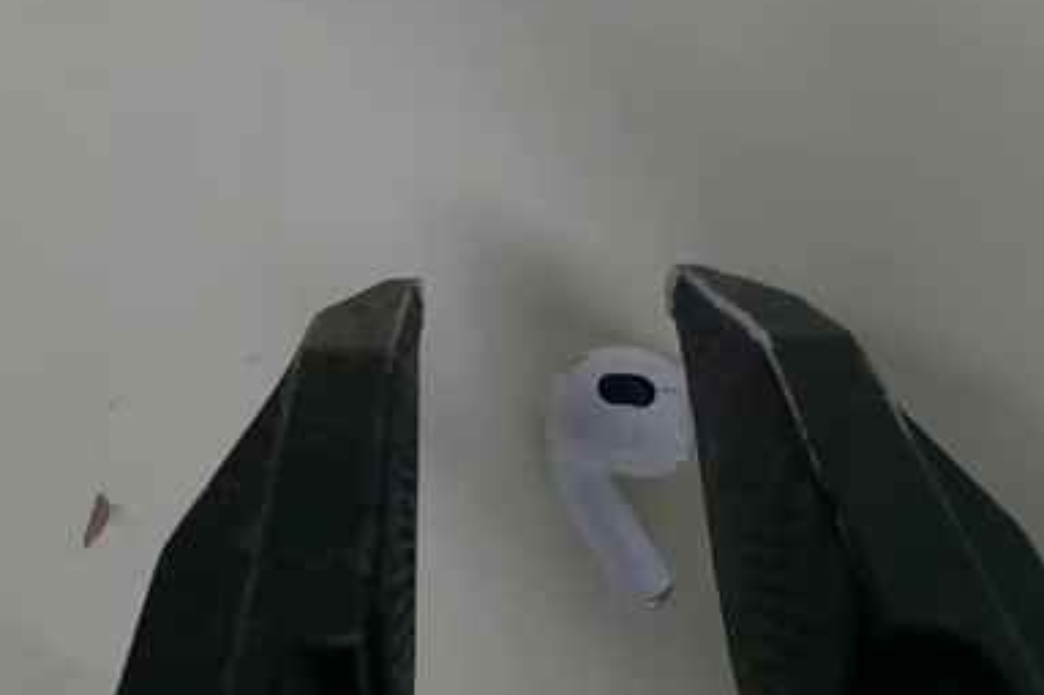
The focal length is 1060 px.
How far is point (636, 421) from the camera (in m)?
0.122
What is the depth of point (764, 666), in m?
0.076
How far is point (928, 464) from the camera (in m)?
0.068
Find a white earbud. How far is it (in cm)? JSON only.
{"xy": [617, 415], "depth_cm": 12.2}
